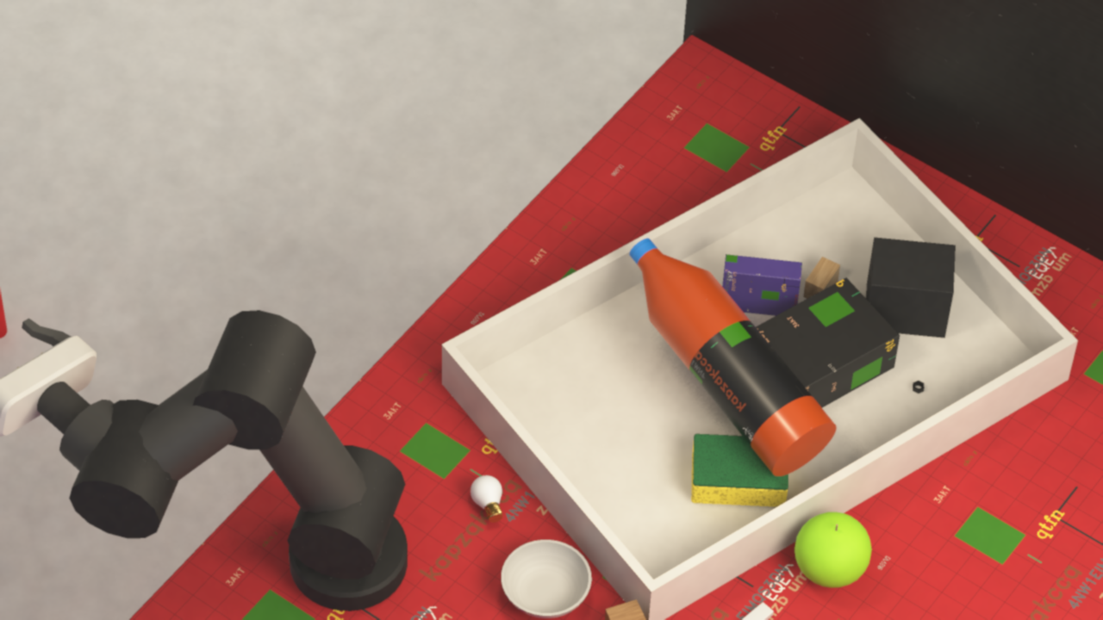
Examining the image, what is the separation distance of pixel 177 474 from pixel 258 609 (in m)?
0.26

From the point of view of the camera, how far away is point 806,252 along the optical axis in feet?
13.39

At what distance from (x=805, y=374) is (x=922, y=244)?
22.2 centimetres

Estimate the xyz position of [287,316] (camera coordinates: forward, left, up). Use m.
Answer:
(4.785, 0.366, -0.009)

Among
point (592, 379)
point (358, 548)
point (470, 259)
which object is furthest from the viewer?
point (470, 259)

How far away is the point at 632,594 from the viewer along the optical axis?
3.75 metres

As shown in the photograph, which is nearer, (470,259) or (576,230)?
(576,230)

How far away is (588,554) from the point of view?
3811 mm

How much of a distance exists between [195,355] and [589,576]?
1134mm

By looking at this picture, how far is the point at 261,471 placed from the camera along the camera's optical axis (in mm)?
4626

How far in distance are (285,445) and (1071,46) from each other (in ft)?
3.29

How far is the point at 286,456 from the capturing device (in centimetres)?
360.6

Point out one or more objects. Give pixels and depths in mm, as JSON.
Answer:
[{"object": "bowl", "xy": [545, 579], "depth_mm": 3793}]

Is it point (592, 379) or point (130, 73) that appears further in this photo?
point (130, 73)

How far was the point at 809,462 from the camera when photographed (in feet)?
12.79

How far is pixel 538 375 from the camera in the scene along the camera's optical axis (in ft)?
13.00

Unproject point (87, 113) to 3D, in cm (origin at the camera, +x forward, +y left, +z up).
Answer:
(500.0, 67.1, 28.5)

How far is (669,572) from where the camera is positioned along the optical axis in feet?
12.20
